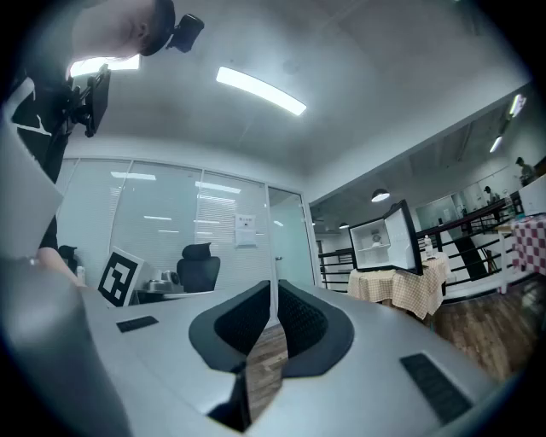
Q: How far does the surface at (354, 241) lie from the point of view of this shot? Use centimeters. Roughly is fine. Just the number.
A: 123
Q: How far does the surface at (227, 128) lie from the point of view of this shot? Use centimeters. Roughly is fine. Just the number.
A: 205
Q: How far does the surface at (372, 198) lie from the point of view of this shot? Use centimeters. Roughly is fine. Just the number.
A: 293
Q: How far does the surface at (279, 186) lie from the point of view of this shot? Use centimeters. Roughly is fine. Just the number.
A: 256
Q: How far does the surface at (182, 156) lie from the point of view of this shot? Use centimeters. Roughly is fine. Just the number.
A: 169
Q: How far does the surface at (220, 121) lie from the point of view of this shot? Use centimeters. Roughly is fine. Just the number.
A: 190
